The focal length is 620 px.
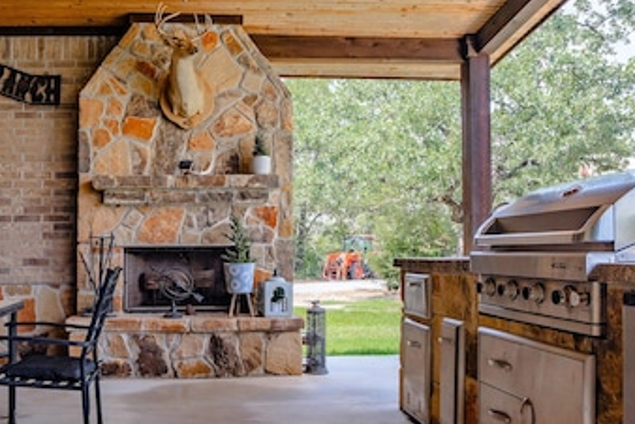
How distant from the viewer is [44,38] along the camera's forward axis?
523 centimetres

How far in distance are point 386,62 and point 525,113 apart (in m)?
3.41

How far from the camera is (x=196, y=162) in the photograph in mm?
5100

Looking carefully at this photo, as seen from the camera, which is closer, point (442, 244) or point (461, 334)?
point (461, 334)

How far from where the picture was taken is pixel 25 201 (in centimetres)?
508

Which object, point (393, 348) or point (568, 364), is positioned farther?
point (393, 348)

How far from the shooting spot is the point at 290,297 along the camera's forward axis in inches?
197

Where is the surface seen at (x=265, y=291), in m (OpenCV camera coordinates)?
(-0.42, 0.64, 4.96)

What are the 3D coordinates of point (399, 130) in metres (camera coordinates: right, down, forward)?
(1.05, -1.07, 8.68)

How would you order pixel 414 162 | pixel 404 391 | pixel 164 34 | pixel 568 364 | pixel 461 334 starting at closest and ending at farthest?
pixel 568 364 < pixel 461 334 < pixel 404 391 < pixel 164 34 < pixel 414 162

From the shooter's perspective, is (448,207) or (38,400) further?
(448,207)

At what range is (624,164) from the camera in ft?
28.3

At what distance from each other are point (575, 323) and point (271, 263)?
10.7ft

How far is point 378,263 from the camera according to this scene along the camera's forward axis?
941 centimetres

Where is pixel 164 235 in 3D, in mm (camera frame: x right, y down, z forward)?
(-1267, 194, 5009)

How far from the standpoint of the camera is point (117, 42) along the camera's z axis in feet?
17.5

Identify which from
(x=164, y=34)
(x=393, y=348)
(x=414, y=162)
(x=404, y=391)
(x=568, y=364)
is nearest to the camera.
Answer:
(x=568, y=364)

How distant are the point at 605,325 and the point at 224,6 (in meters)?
4.03

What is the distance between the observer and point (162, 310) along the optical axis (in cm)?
498

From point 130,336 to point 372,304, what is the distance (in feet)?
16.7

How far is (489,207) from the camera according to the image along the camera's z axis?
18.0 ft

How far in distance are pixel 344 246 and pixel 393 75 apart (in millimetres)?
5403

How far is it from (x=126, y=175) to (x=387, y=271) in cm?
490
